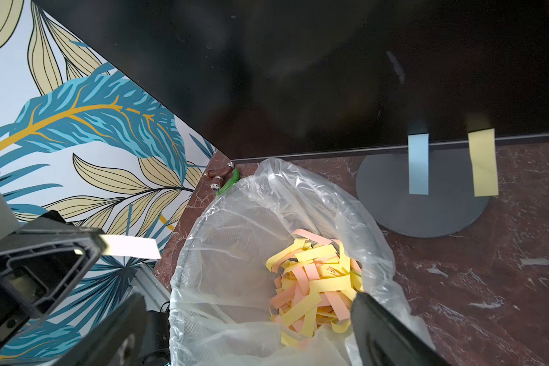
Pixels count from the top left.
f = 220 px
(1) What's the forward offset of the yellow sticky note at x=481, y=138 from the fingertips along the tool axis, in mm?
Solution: 169
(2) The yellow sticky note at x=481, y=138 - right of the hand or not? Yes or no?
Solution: Yes
